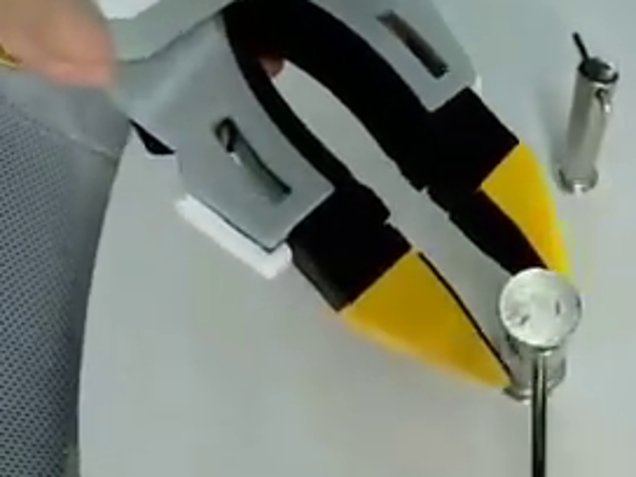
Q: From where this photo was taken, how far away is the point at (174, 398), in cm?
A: About 20.0 cm.
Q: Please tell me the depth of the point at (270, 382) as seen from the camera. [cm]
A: About 18.8 cm.
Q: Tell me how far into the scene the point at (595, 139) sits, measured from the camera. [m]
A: About 0.151 m.
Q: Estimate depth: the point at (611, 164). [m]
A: About 0.181 m.
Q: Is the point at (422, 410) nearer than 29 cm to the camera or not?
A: Yes.
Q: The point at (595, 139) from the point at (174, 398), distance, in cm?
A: About 19.4 cm.
